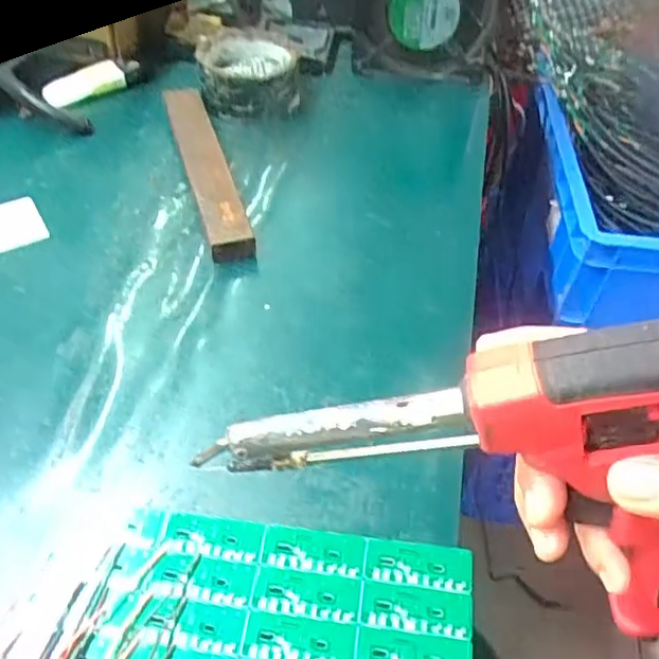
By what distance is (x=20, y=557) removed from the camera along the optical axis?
0.314 meters

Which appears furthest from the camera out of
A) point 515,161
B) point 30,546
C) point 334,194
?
point 515,161

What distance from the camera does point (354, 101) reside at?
59.5 cm

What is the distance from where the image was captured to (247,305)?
42.5 cm

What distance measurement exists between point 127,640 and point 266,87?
0.412 meters

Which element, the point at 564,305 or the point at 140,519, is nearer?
the point at 140,519

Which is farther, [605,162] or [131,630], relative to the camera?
[605,162]

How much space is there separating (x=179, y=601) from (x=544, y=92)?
2.285 ft

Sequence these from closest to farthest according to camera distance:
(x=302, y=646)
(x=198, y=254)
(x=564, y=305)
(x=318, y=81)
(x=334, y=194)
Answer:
(x=302, y=646) < (x=198, y=254) < (x=334, y=194) < (x=318, y=81) < (x=564, y=305)

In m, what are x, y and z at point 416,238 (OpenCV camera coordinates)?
(0.061, -0.063, 0.475)

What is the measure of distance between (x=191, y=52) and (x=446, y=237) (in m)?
0.278

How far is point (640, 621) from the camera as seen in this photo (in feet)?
0.901

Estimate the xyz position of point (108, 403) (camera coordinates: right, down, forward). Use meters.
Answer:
(-0.120, 0.040, 0.372)

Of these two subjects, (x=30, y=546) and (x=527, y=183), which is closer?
(x=30, y=546)

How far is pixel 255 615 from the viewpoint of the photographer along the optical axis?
29.6cm

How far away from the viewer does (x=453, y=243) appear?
0.468 metres

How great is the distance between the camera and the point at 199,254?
45.1 centimetres

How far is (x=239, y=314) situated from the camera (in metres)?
0.420

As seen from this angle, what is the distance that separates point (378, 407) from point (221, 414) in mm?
162

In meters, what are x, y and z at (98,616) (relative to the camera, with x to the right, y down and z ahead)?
(-0.099, 0.123, 0.294)

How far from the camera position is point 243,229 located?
0.451 m

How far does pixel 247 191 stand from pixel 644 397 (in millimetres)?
355

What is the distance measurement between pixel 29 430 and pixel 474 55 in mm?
469
